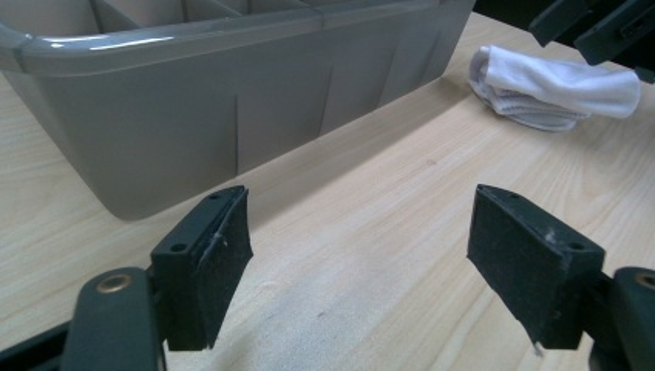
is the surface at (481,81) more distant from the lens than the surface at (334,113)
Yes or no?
yes
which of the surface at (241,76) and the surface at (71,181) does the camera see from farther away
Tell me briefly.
The surface at (71,181) is further.
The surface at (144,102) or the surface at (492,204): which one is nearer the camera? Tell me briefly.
Should be the surface at (492,204).
